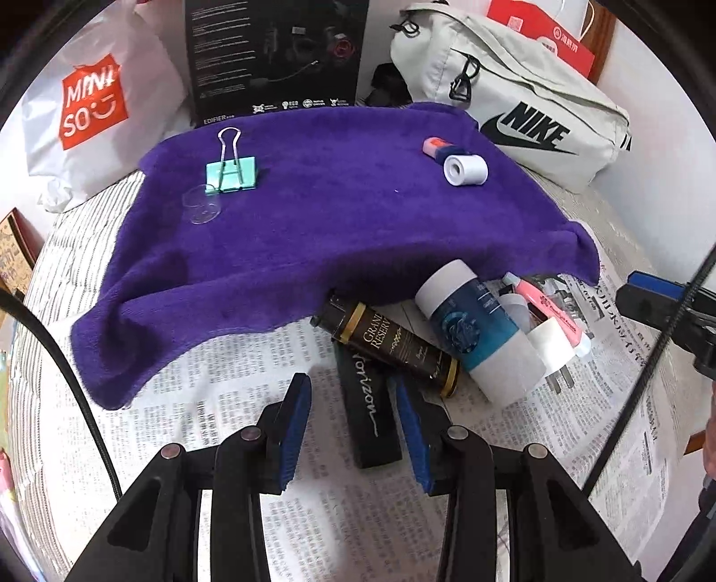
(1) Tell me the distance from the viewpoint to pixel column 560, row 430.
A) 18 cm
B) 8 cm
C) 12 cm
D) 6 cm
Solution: C
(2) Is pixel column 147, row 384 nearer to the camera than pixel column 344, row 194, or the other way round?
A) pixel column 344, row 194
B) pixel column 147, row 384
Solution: B
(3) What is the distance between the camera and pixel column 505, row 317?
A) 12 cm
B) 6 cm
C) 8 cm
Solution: A
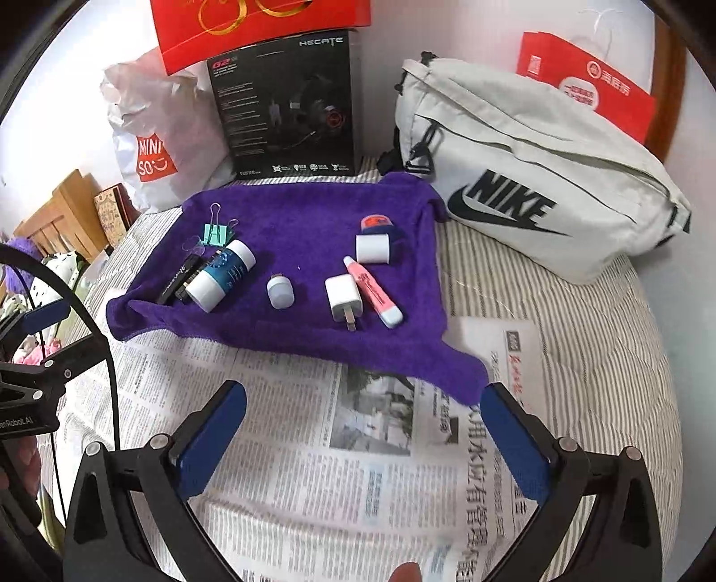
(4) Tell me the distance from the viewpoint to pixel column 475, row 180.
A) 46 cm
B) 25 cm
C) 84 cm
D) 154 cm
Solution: B
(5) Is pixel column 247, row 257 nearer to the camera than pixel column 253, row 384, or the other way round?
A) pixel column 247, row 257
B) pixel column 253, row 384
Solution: B
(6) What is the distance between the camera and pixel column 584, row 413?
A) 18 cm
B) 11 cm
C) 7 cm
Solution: A
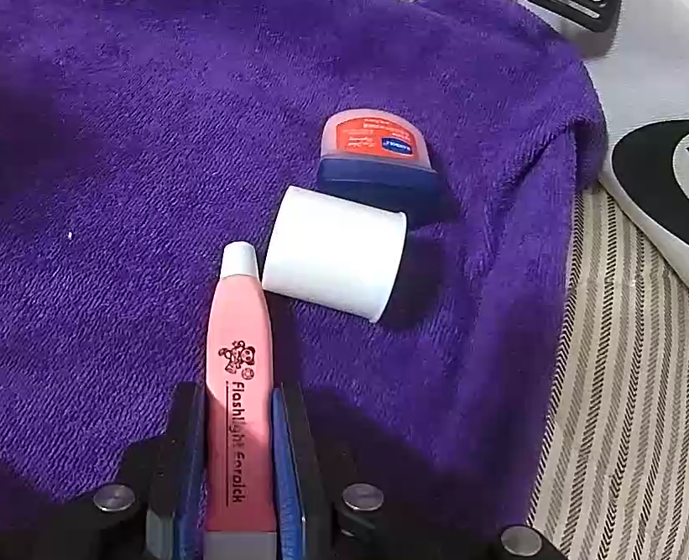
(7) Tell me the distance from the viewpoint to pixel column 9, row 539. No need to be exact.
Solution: 6 cm
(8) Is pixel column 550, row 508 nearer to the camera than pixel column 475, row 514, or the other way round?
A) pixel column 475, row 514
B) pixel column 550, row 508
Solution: A
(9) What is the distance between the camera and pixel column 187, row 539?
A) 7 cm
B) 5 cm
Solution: A
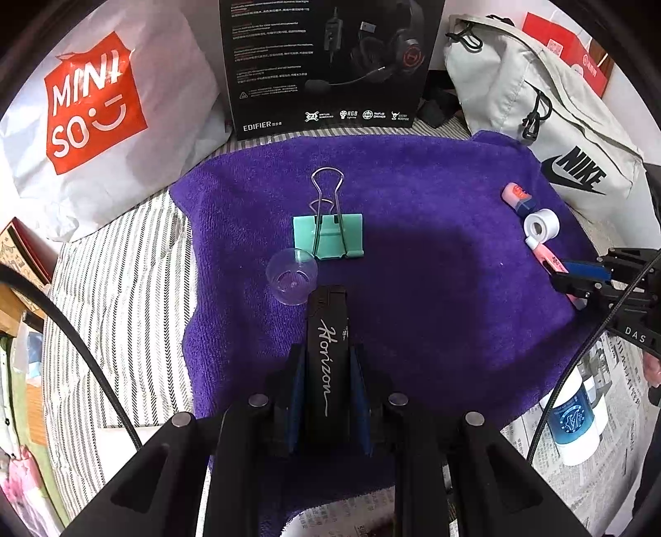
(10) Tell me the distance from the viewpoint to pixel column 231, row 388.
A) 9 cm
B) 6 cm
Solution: A
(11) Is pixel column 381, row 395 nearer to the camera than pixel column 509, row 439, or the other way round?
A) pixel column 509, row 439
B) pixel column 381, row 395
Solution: B
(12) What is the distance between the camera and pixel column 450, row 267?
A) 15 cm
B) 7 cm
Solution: A
